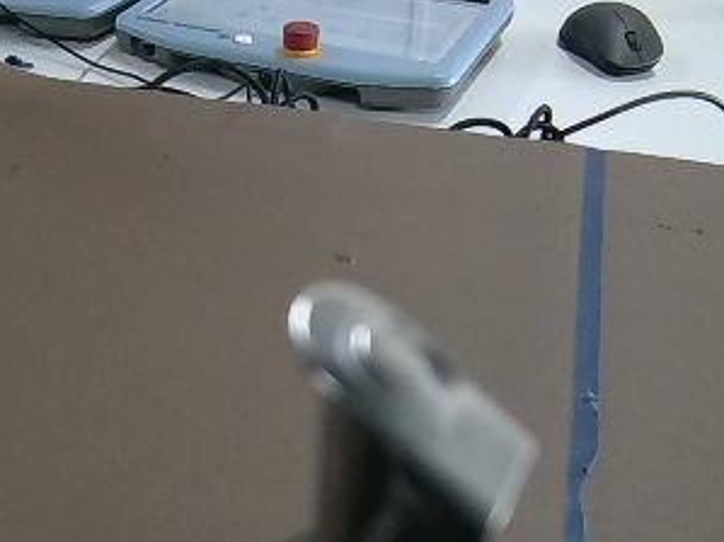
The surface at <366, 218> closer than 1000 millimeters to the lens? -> yes
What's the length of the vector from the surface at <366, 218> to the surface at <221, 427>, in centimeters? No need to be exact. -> about 17 centimeters
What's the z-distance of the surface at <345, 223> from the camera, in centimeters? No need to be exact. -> about 54 centimeters
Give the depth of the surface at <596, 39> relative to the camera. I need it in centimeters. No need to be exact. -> about 100 centimeters
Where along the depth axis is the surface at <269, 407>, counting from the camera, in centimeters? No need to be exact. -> about 42 centimeters
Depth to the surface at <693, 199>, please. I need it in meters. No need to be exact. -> about 0.59 meters
